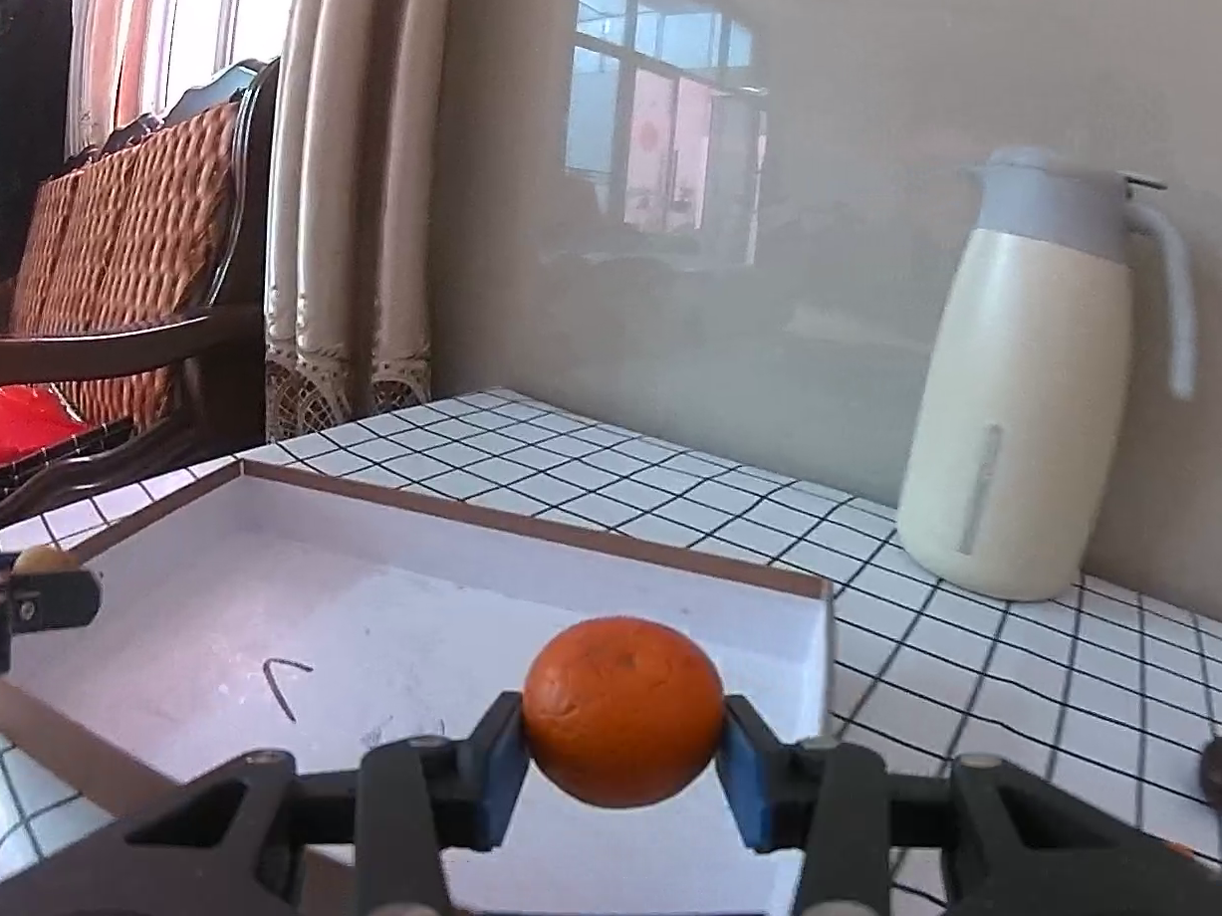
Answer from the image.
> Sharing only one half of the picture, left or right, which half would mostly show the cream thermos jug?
right
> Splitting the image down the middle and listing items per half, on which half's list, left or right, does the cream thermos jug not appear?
left
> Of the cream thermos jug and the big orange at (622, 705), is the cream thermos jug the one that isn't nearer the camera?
yes
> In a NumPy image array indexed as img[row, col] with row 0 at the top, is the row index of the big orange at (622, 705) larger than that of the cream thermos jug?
yes
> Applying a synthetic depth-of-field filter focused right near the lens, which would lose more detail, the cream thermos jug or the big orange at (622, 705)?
the cream thermos jug
